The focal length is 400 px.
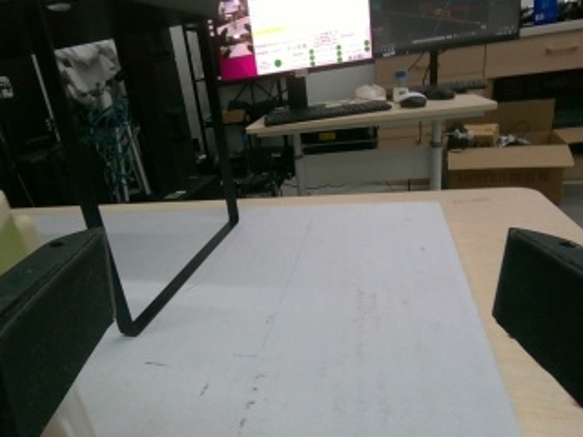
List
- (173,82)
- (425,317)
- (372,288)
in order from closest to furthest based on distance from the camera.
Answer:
(425,317), (372,288), (173,82)

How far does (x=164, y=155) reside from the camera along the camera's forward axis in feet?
7.82

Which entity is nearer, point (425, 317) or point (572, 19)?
point (425, 317)

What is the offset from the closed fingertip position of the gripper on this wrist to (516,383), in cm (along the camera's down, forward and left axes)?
(7.5, 8.8, -10.9)

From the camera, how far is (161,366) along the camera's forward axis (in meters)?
0.22

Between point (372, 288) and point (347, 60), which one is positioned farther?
point (347, 60)

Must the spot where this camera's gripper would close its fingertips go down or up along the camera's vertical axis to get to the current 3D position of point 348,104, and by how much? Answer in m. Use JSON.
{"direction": "up", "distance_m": 0.410}

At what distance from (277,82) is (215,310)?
276.0 cm

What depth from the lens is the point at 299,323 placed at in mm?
248

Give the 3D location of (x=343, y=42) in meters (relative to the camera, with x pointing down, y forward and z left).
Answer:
(-0.626, 1.419, -0.183)

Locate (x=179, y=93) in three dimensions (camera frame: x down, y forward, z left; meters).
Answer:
(-0.788, 2.454, 0.709)

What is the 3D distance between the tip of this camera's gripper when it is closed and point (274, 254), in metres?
0.23

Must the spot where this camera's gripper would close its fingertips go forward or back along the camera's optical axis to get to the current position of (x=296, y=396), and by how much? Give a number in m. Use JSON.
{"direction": "forward", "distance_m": 0.081}

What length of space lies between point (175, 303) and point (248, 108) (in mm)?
2786

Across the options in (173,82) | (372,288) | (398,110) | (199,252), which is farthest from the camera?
(173,82)

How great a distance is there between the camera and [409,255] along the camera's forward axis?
0.32 m

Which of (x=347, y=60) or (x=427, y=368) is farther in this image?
(x=347, y=60)

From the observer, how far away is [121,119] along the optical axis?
90.00 inches

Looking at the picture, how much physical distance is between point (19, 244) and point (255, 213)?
0.34m

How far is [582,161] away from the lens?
2.17m

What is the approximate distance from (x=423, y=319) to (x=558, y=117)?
8.271ft

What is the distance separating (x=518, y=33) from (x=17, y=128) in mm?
2356

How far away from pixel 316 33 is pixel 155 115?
1.26 m

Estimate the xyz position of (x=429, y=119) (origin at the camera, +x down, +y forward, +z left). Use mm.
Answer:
(-303, 1235, -418)

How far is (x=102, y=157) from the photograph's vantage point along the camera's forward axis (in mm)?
2176

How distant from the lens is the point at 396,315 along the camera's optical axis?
0.25 m

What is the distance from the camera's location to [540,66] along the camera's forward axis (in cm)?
206.8
